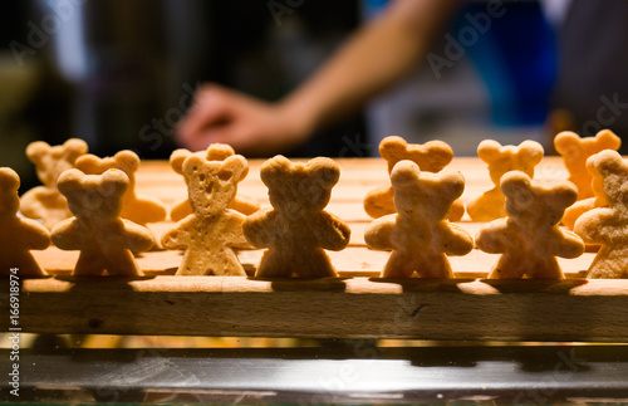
what is distance of the golden brown cookie at (297, 220) to the camera
a) 535 millimeters b) 1104 millimeters
a
Any idea how wide the golden brown cookie at (297, 220) is?
a) 196 millimeters b) 56 millimeters c) 368 millimeters d) 104 millimeters
b
